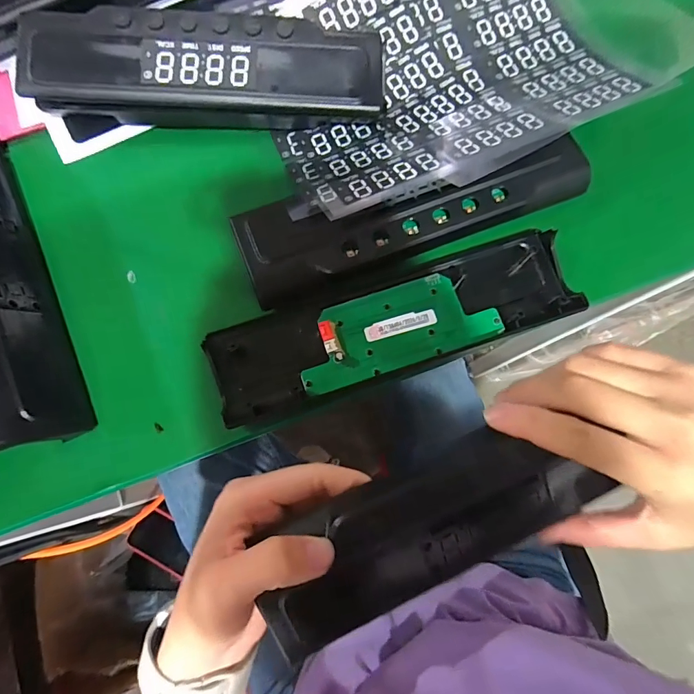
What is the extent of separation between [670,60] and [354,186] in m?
0.251

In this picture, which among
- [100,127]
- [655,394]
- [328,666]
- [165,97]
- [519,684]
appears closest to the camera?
[655,394]

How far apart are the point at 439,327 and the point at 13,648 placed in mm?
1060

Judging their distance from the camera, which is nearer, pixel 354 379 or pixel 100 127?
pixel 354 379

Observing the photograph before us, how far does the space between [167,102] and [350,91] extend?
0.126 meters

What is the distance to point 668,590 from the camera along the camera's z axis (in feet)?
3.000

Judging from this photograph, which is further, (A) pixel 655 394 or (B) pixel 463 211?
(B) pixel 463 211

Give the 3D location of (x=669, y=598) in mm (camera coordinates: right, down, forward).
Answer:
(704, 553, 915)

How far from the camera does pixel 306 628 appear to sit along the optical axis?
201 mm

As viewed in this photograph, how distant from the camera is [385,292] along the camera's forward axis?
0.290 meters

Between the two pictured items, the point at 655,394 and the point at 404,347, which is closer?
the point at 655,394

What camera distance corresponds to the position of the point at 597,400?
0.664 ft

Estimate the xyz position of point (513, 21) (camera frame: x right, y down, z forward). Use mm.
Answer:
(132, -258, 352)

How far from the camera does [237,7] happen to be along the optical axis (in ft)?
1.101

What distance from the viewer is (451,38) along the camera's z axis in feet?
1.131

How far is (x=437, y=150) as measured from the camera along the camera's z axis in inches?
11.69

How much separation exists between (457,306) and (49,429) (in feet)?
0.875

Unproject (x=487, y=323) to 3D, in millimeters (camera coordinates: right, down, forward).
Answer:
(94, -15, 286)

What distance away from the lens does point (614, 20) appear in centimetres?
34.9

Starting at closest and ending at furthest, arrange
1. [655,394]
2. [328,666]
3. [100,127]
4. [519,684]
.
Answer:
[655,394] → [519,684] → [100,127] → [328,666]

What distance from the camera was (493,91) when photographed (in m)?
0.333

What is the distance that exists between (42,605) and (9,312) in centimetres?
72.0

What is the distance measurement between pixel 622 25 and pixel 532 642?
0.457 meters
